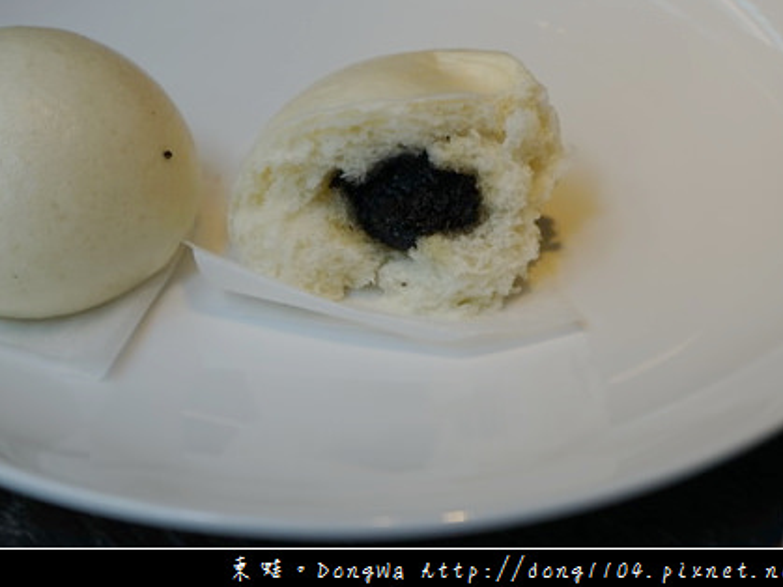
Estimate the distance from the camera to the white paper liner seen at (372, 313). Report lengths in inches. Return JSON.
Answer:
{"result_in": 13.5}
